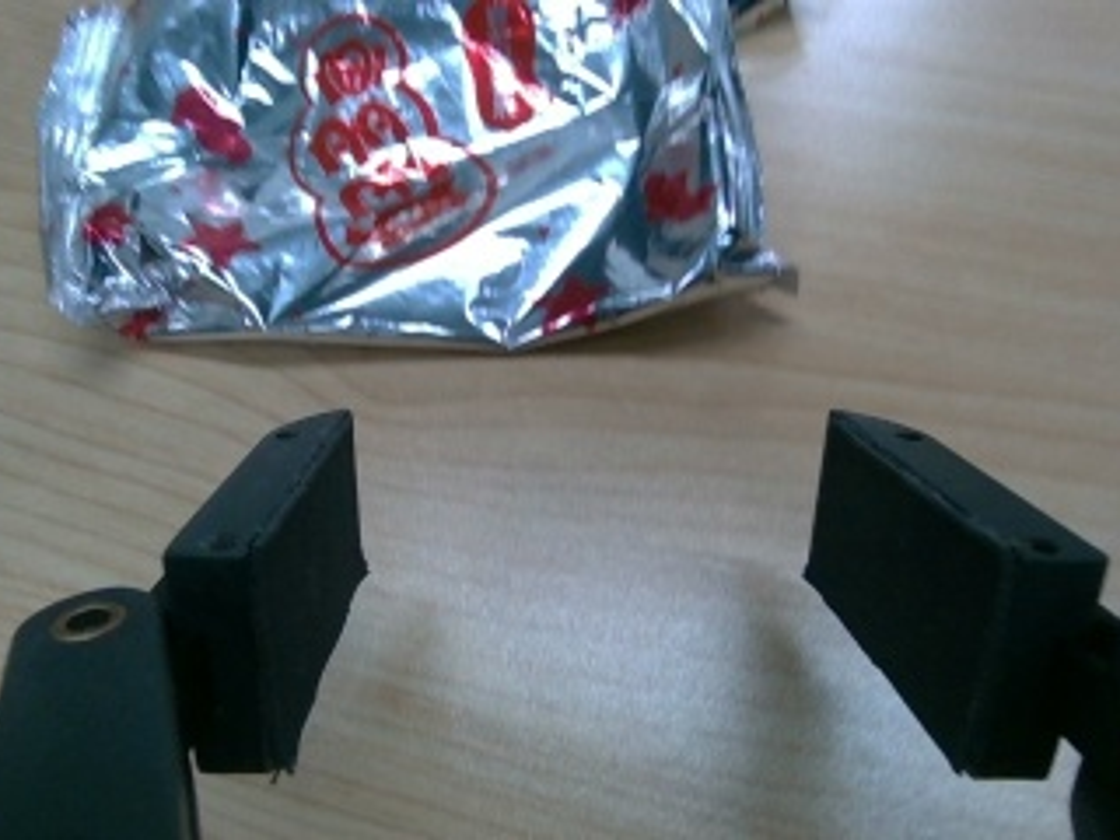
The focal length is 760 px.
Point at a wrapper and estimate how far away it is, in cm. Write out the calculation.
Pixel: (393, 166)
Edge pixels: (40, 175), (761, 175)
Apparent size = 761 - 40 = 721 px
Physical size ~ 15.2 cm
Depth = focal length * physical size / apparent size = 760 * 15.2 / 721 = 16.0 cm
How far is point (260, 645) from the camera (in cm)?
6.6
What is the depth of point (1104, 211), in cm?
15.8
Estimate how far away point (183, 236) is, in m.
0.157
